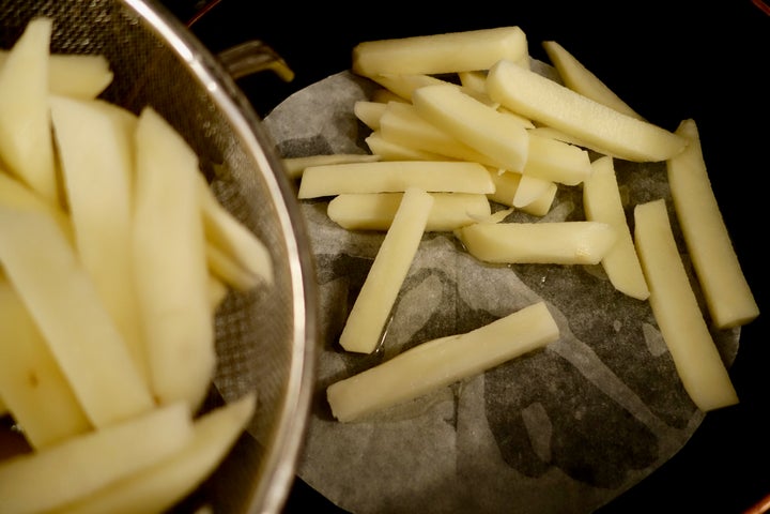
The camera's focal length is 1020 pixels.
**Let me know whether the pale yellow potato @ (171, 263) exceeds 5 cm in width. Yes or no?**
no

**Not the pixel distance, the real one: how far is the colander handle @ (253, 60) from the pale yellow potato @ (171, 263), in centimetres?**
~7.6 cm

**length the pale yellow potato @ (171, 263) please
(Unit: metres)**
~0.083 m

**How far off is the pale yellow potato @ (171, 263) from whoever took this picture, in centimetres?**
~27.8 cm

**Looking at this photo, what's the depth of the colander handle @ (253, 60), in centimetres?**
~31.7 cm

